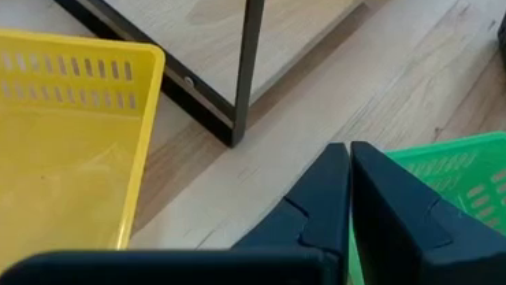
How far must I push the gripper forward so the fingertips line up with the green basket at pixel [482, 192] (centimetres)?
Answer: roughly 14.0 centimetres
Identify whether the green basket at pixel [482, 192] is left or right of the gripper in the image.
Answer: right
